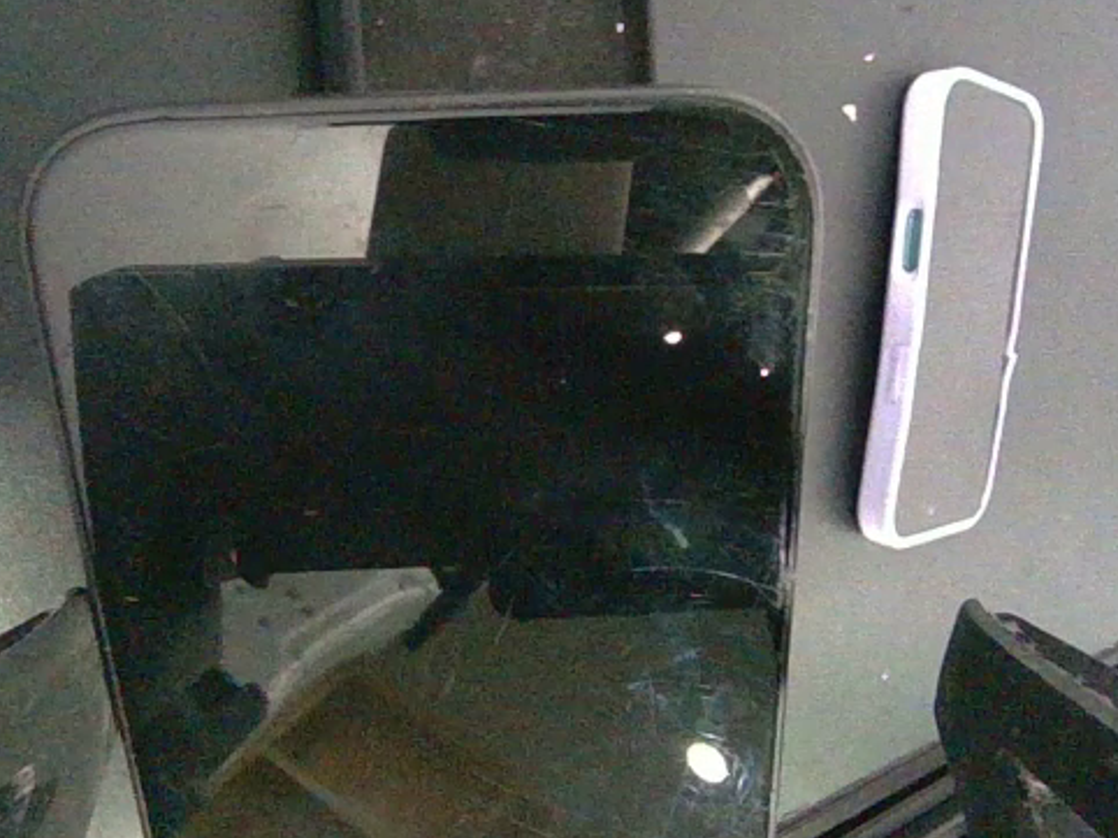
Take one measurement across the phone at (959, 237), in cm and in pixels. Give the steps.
Physical span ≈ 15.1 cm
Edges: (925, 541), (979, 73)
Span in the image = sqrt((979 - 925)^2 + (541 - 73)^2) = 471 px
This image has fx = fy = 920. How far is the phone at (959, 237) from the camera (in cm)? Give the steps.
Depth = focal length * physical span / span in the image = 920 * 15.1 / 471 = 29.5 cm
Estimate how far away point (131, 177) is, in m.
0.08
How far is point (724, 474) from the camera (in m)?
0.09
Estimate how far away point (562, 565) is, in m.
0.09
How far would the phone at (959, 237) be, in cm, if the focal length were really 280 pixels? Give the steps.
Depth = focal length * physical span / span in the image = 280 * 15.1 / 471 = 9.0 cm
